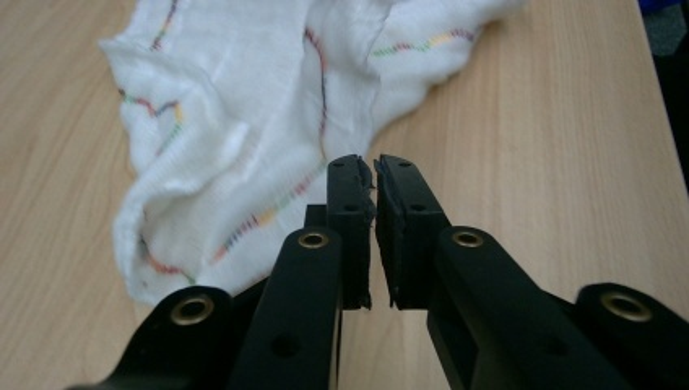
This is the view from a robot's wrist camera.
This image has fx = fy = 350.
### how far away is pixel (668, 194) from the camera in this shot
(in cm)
Roughly 16.2 cm from the viewpoint.

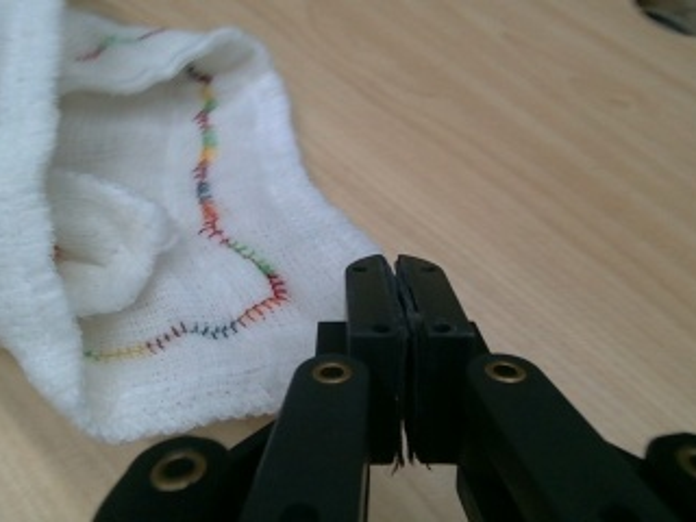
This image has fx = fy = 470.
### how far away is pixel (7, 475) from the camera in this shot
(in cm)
Roughly 11.4 cm from the viewpoint.

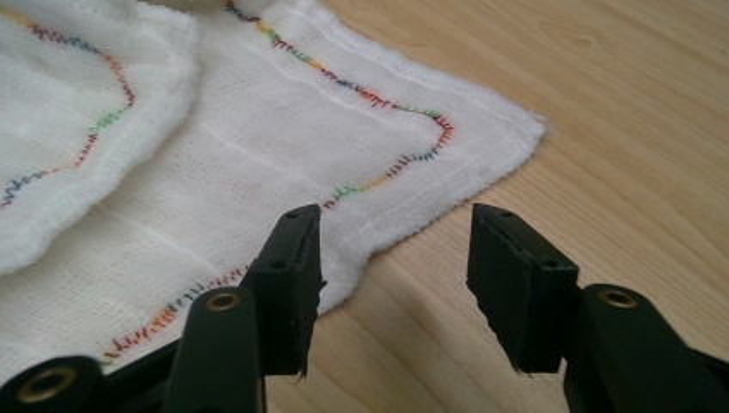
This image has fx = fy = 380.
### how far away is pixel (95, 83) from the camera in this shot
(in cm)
Roughly 15.3 cm from the viewpoint.

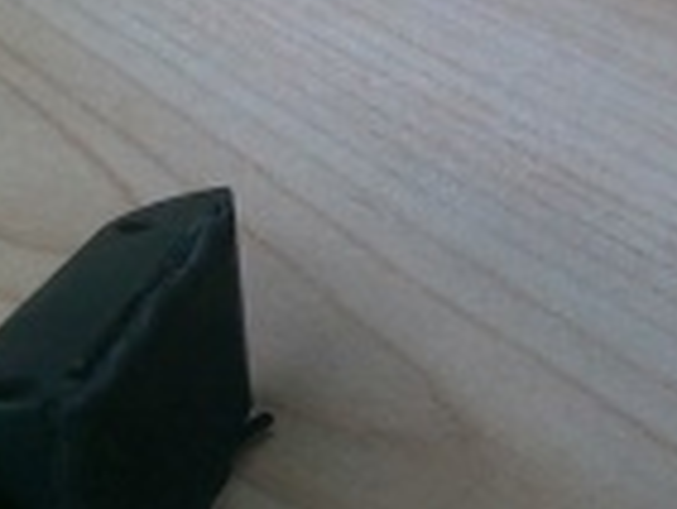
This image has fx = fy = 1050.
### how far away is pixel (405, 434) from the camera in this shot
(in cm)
Roughly 10.5 cm from the viewpoint.

